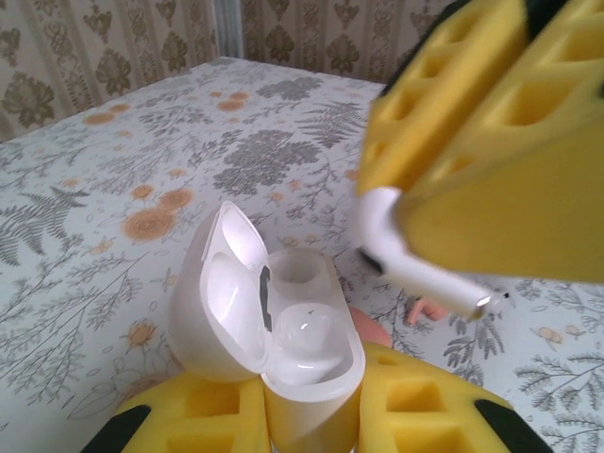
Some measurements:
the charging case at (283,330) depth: 7.9 cm.
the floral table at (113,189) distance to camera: 37.4 cm.
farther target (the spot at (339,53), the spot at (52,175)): The spot at (339,53).
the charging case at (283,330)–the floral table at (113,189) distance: 35.7 cm.
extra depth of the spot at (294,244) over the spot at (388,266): 24.6 cm.
